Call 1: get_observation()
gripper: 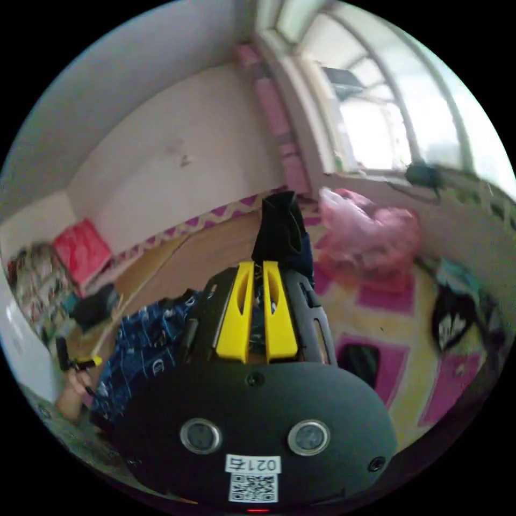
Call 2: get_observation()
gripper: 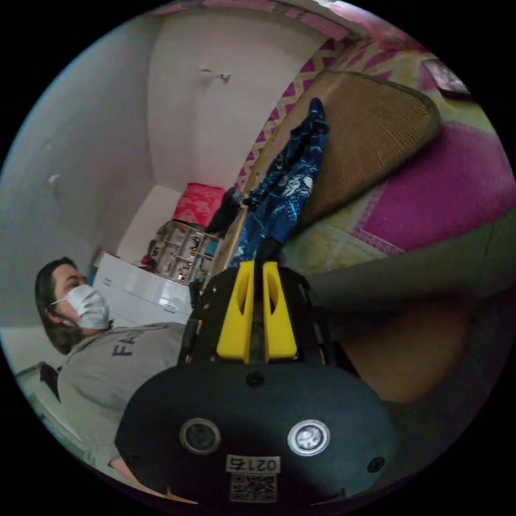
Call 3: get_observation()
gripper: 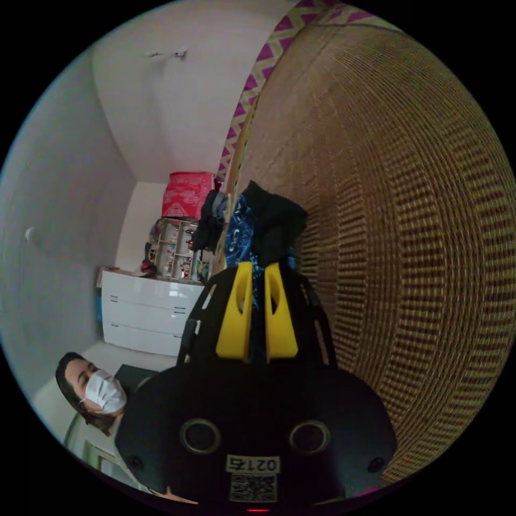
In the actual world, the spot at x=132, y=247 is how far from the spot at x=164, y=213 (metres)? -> Roughly 1.37 m
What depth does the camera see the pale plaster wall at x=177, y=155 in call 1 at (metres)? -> Roughly 1.82 m
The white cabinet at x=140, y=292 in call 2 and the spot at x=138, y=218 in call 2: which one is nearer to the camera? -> The white cabinet at x=140, y=292 in call 2
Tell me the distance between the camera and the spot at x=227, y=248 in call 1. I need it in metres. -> Roughly 1.21 m
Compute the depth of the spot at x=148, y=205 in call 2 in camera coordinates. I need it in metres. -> Roughly 3.66 m
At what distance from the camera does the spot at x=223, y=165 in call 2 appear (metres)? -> Roughly 2.94 m
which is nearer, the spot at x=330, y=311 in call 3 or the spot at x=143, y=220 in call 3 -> The spot at x=330, y=311 in call 3
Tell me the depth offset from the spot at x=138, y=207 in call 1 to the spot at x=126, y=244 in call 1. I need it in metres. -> Roughly 0.33 m
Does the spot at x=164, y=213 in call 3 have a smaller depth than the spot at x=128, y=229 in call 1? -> Nope
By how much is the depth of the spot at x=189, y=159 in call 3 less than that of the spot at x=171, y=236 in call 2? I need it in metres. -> 0.97 m
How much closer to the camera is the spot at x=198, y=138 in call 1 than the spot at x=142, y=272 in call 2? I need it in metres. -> 1.03 m
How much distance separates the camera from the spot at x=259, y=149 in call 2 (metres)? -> Roughly 2.33 m
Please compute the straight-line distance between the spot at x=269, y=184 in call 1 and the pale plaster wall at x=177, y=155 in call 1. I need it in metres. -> Roughly 1.50 m
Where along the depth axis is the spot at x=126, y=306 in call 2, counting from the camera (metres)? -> Roughly 2.49 m
